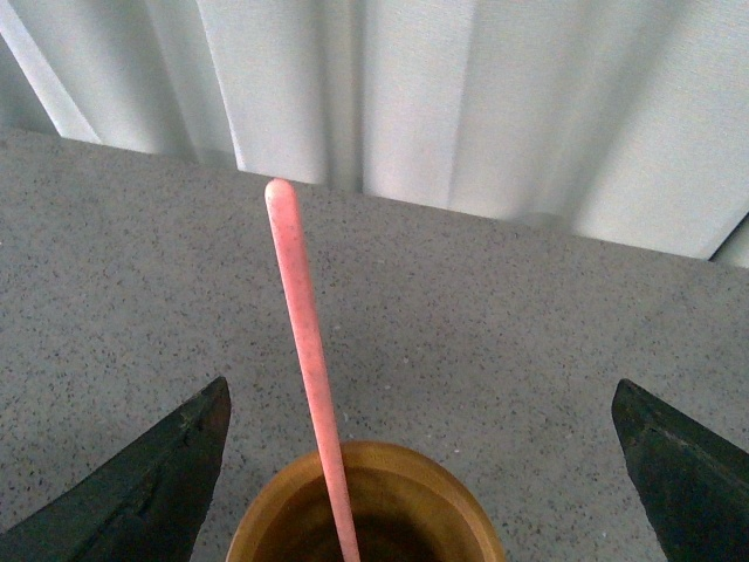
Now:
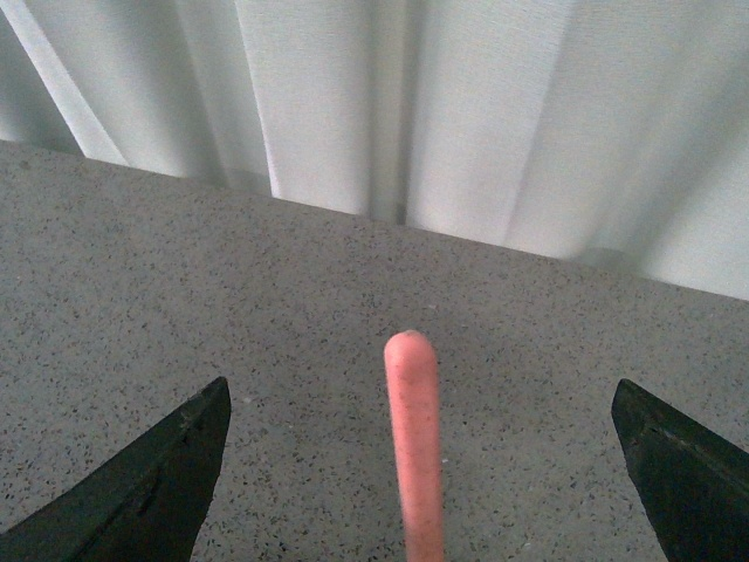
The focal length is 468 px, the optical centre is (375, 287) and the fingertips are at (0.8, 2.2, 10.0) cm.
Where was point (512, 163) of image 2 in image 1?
[446, 129]
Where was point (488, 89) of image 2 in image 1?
[420, 62]
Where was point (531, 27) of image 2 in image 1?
[448, 5]
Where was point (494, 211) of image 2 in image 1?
[436, 175]
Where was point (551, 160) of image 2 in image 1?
[480, 126]
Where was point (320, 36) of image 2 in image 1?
[270, 16]
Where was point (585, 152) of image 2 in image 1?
[509, 117]
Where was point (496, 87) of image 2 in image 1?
[426, 59]
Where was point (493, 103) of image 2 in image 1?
[425, 75]
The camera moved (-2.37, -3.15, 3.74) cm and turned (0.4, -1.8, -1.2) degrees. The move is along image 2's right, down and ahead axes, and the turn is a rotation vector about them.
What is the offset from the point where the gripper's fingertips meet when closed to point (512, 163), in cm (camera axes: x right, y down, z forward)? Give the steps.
Same point in image 1: (446, 129)
Lens distortion: small
Without the rotation = (446, 129) rotated by (-0.4, 1.8, 1.2) degrees = (464, 133)
Disparity in x = 464 − 512 = -48 px
Pixels from centre = 464 − 375 = 89 px
Depth = (focal length × move right − pixels from centre × move ahead) / disparity = (468 × (-2.37) − 89 × 3.74) / (-48) = (-1109.16 − 332.86) / (-48) = -1442.02 / (-48) = 30.0 cm
Right of the camera = (x − centre x) × depth / focal length = (512 − 375) × 30.0 / 468 = 8.8 cm
Down from the camera = (y − centre y) × depth / focal length = (163 − 287) × 30.0 / 468 = -7.9 cm
From the fingertips = (right, down, depth) − fingertips = (8.8, -7.9, 30.0) − (0.8, 2.2, 10.0) = (8.0, -10.1, 20.0) cm
Between the fingers? no
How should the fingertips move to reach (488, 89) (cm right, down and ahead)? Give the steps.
Same point in image 1: (420, 62)
Lens distortion: small
Without the rotation = (420, 62) rotated by (-0.4, 1.8, 1.2) degrees = (439, 66)
Disparity in x = 439 − 488 = -49 px
Pixels from centre = 439 − 375 = 64 px
Depth = (focal length × move right − pixels from centre × move ahead) / disparity = (468 × (-2.37) − 64 × 3.74) / (-49) = (-1109.16 − 239.36) / (-49) = -1348.52 / (-49) = 27.5 cm
Right of the camera = (x − centre x) × depth / focal length = (488 − 375) × 27.5 / 468 = 6.6 cm
Down from the camera = (y − centre y) × depth / focal length = (89 − 287) × 27.5 / 468 = -11.6 cm
From the fingertips = (right, down, depth) − fingertips = (6.6, -11.6, 27.5) − (0.8, 2.2, 10.0) = (5.8, -13.8, 17.5) cm
Between the fingers? no
